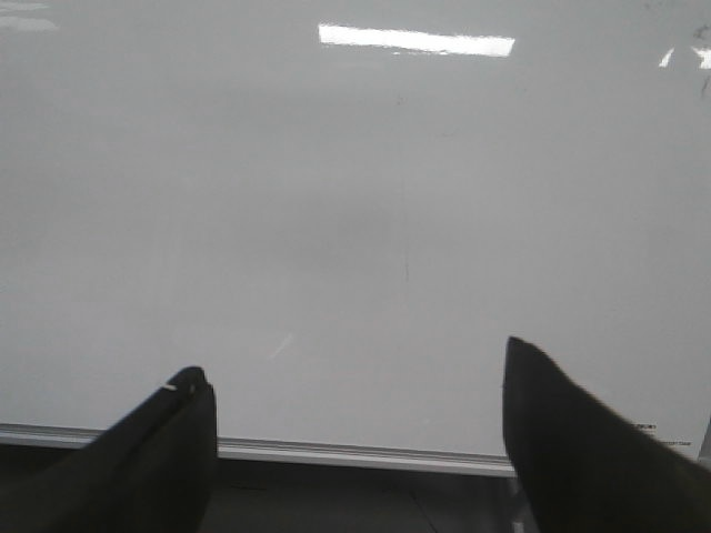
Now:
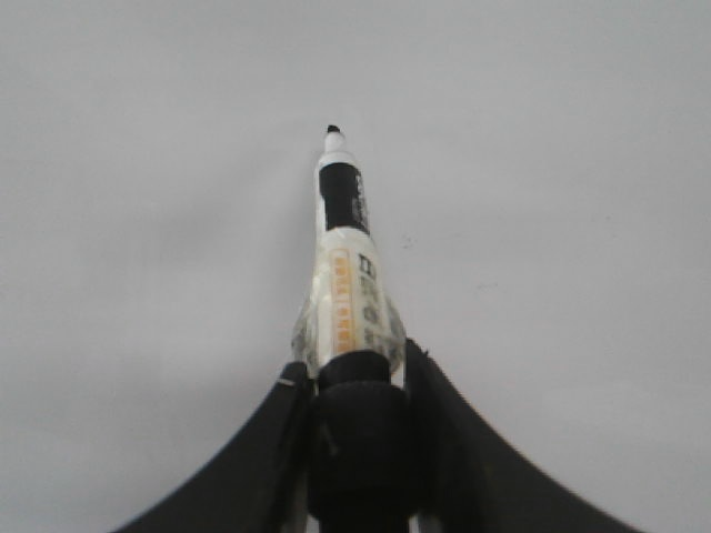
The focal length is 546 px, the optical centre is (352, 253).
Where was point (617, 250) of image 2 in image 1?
[533, 108]
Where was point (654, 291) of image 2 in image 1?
[558, 140]
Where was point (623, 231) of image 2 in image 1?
[537, 95]
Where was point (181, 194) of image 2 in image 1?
[263, 53]
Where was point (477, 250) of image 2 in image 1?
[445, 103]
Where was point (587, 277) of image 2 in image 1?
[515, 127]
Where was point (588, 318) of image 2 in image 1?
[516, 157]
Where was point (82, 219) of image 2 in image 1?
[200, 66]
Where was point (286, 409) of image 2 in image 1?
on the gripper
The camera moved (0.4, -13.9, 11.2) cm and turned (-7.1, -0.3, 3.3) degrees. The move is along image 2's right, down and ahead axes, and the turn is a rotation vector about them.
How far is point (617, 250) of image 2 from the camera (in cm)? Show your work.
In image 1: (533, 108)
Lens distortion: small
With the camera's turn undone = (533, 108) rotated by (7.1, 0.3, -3.3) degrees = (533, 21)
Parallax in y = 21 - 250 = -229 px
Pixels from centre = 21 - 253 = -232 px
Depth = (focal length × move down - pixels from centre × move ahead) / parallax = (546 × (-13.9) - (-232) × 11.2) / (-229) = (-7589.4 - (-2598.4)) / (-229) = -4991 / (-229) = 21.8 cm
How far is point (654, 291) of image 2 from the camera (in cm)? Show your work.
In image 1: (558, 140)
Lens distortion: small
With the camera's turn undone = (558, 140) rotated by (7.1, 0.3, -3.3) degrees = (560, 55)
Parallax in y = 55 - 291 = -236 px
Pixels from centre = 55 - 253 = -198 px
Depth = (focal length × move down - pixels from centre × move ahead) / parallax = (546 × (-13.9) - (-198) × 11.2) / (-236) = (-7589.4 - (-2217.6)) / (-236) = -5371.8 / (-236) = 22.8 cm
